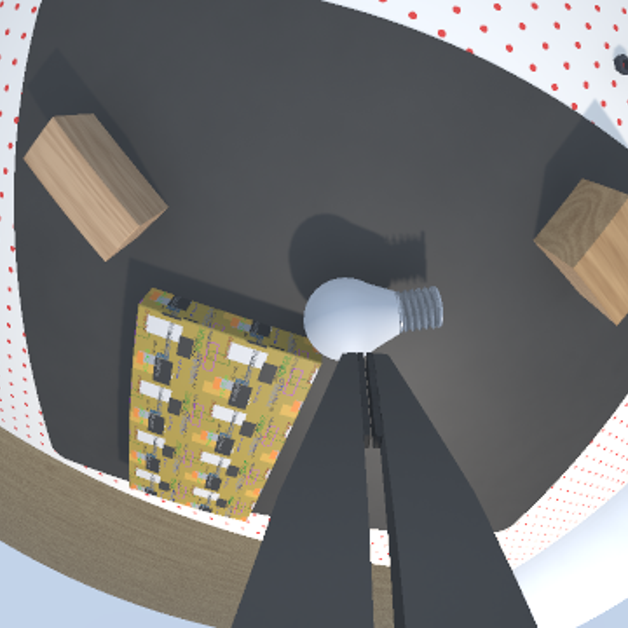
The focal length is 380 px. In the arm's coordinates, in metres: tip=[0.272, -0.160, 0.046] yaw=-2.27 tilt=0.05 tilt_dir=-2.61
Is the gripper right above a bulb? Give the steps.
Bulb: at (365, 314)
Going straight down, the gripper lands at: (341, 233)
Error right in the image ≈ 0.012 m
Error up in the image ≈ -0.032 m
Image right, in the arm's axes = (cos(yaw), sin(yaw)) = (cos(-2.27), sin(-2.27)) = (-0.644, -0.765)
Image up, in the arm's axes = (-sin(yaw), cos(yaw)) = (0.765, -0.644)
Move = error right × image right + error up × image up = 0.012 × (-0.644, -0.765) + (-0.032) × (0.765, -0.644) = (-0.032, 0.011) m
Target = tip + move = (0.272, -0.160) + (-0.032, 0.011) = (0.240, -0.149) m
Distance to move = √((-0.032)² + 0.011²) = 0.034 m
Lined up (within 0.02 m)? 0.034 ≥ 0.02, so no
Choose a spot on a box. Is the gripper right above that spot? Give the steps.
Box: at (211, 403)
Going straight down, the gripper lands at: (341, 233)
Error right in the image ≈ -0.088 m
Error up in the image ≈ -0.114 m
Image right, in the arm's axes = (cos(yaw), sin(yaw)) = (cos(-2.27), sin(-2.27)) = (-0.644, -0.765)
Image up, in the arm's axes = (-sin(yaw), cos(yaw)) = (0.765, -0.644)
Move = error right × image right + error up × image up = -0.088 × (-0.644, -0.765) + (-0.114) × (0.765, -0.644) = (-0.031, 0.141) m
Target = tip + move = (0.272, -0.160) + (-0.031, 0.141) = (0.241, -0.019) m
Distance to move = √((-0.031)² + 0.141²) = 0.144 m
Lined up (within 0.02 m)? 0.144 ≥ 0.02, so no
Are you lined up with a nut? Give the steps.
Nut: at (621, 61)
Going straight down, the gripper lands at: (341, 233)
Error right in the image ≈ 0.185 m
Error up in the image ≈ 0.140 m
Image right, in the arm's axes = (cos(yaw), sin(yaw)) = (cos(-2.27), sin(-2.27)) = (-0.644, -0.765)
Image up, in the arm's axes = (-sin(yaw), cos(yaw)) = (0.765, -0.644)
Move = error right × image right + error up × image up = 0.185 × (-0.644, -0.765) + 0.140 × (0.765, -0.644) = (-0.012, -0.232) m
Target = tip + move = (0.272, -0.160) + (-0.012, -0.232) = (0.260, -0.392) m
Distance to move = √((-0.012)² + (-0.232)²) = 0.232 m
Lined up (within 0.02 m)? 0.232 ≥ 0.02, so no
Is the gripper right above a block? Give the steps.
Block: at (93, 182)
Going straight down, the gripper lands at: (341, 233)
Error right in the image ≈ -0.130 m
Error up in the image ≈ 0.045 m
Image right, in the arm's axes = (cos(yaw), sin(yaw)) = (cos(-2.27), sin(-2.27)) = (-0.644, -0.765)
Image up, in the arm's axes = (-sin(yaw), cos(yaw)) = (0.765, -0.644)
Move = error right × image right + error up × image up = -0.130 × (-0.644, -0.765) + 0.045 × (0.765, -0.644) = (0.118, 0.070) m
Target = tip + move = (0.272, -0.160) + (0.118, 0.070) = (0.390, -0.090) m
Distance to move = √(0.118² + 0.070²) = 0.137 m
Lined up (within 0.02 m)? 0.137 ≥ 0.02, so no
